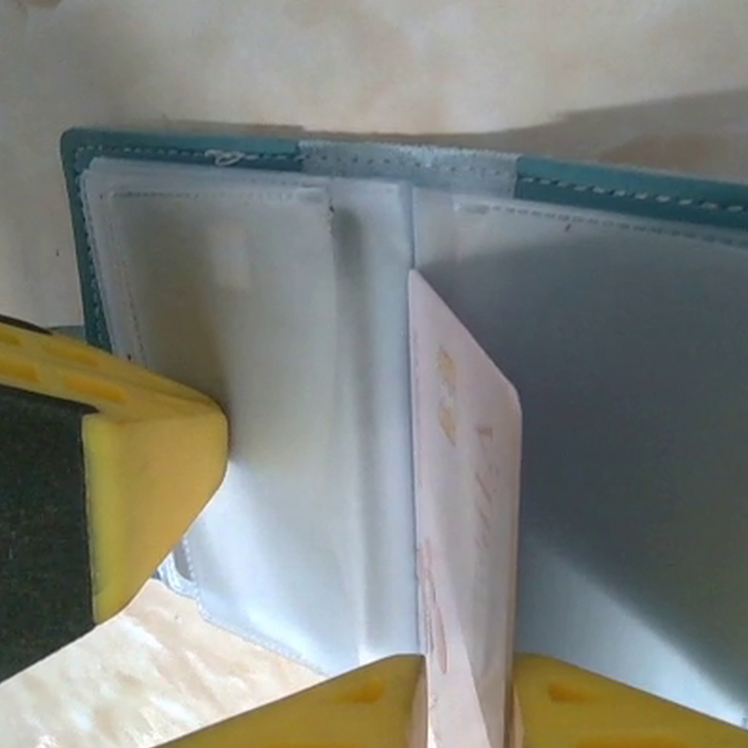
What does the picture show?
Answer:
Yellow gripper fingers hold a pale card with a gold chip over an open teal card holder with clear plastic sleeves, while another yellow and black gripper part is at the left.
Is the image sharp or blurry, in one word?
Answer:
Blurry
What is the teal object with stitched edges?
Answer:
It is an open wallet or card holder with clear plastic sleeves.
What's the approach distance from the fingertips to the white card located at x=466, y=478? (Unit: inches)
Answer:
About 0.6 inches, forward only.
